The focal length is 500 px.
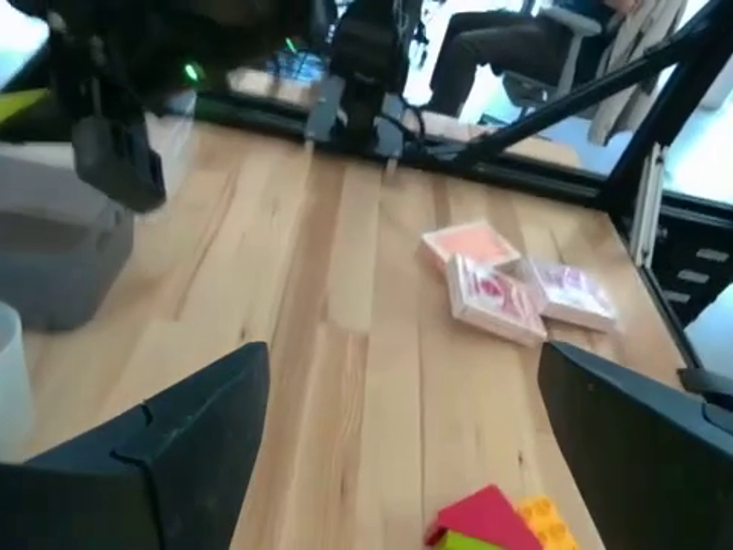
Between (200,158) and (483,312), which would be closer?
(483,312)

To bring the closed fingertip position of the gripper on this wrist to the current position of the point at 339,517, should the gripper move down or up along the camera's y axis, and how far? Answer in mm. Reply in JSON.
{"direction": "down", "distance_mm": 132}

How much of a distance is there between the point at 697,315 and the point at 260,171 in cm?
69.0

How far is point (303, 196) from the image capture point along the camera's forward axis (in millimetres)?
551

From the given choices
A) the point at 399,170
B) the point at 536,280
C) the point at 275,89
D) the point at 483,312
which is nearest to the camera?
the point at 483,312

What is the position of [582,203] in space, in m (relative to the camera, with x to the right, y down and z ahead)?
(0.293, -0.096, 0.669)

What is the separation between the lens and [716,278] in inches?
28.25

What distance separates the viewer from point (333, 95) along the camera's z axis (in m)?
0.637

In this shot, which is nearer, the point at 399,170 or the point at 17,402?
the point at 17,402

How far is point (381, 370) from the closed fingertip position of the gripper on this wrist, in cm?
29.4

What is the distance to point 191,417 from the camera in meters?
0.069

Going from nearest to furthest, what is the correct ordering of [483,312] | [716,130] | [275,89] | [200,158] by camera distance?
[483,312]
[200,158]
[275,89]
[716,130]

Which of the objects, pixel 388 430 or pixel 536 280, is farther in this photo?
pixel 536 280

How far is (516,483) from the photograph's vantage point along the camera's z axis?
1.146 ft

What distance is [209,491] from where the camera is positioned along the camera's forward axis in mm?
74

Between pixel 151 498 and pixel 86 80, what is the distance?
276mm

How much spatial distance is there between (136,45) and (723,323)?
230.2 centimetres

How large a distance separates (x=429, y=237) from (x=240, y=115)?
0.299 m

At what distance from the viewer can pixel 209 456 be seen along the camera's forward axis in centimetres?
7.4

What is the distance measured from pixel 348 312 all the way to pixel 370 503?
0.167m

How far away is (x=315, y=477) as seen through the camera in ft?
1.061

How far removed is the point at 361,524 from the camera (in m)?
0.307

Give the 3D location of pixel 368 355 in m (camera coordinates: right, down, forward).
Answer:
(0.002, 0.066, 0.407)

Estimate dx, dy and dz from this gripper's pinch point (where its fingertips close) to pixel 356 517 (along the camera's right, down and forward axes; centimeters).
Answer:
(-1.7, 13.3, 20.0)

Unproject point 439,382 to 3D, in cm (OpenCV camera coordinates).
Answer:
(5.9, 8.7, 40.0)

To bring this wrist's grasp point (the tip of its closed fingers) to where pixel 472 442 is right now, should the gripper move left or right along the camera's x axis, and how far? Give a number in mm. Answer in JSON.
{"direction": "right", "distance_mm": 69}
